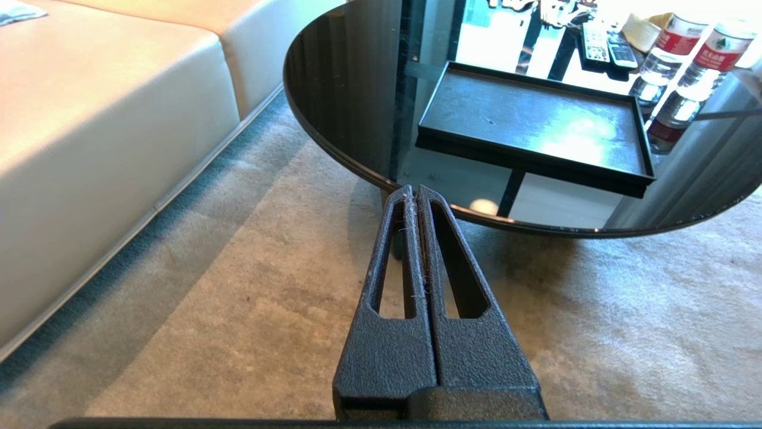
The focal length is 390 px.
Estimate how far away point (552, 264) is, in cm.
101.0
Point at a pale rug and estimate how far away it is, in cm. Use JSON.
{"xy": [199, 332], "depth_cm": 85.8}
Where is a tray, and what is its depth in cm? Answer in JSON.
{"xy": [551, 128], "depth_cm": 64.5}
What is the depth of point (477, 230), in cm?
107.1
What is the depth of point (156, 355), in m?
0.823
